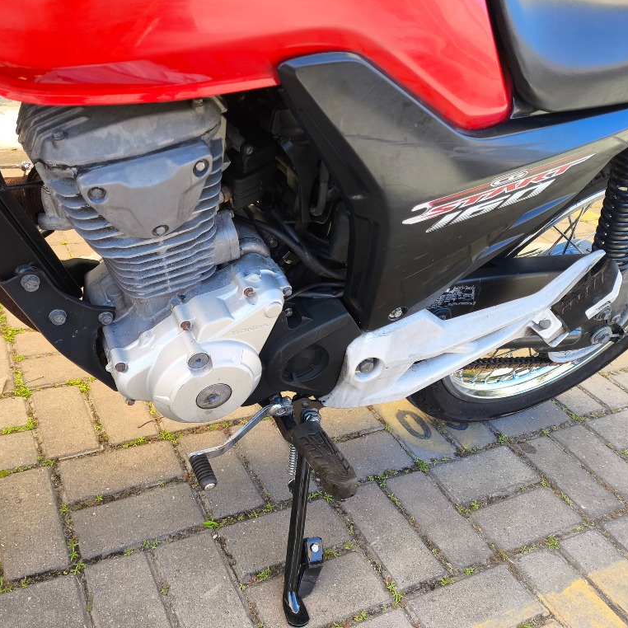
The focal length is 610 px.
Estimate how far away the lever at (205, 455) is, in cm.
78.3
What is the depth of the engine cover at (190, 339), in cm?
72.9
